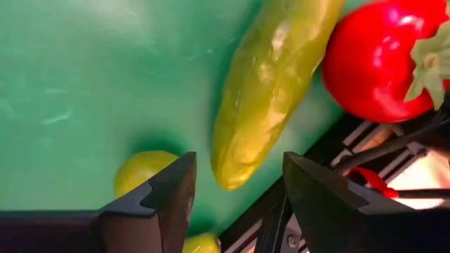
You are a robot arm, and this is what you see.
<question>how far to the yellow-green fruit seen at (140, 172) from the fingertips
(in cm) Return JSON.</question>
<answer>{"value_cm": 7.4}</answer>
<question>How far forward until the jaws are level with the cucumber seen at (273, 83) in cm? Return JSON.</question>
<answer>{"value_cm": 3.8}</answer>
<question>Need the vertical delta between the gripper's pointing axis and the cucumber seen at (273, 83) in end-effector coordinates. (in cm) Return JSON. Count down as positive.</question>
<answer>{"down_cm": -3.2}</answer>
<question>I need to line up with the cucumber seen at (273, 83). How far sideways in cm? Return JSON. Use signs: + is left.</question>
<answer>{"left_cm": -1.8}</answer>
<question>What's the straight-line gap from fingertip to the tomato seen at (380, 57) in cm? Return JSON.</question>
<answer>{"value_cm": 9.6}</answer>
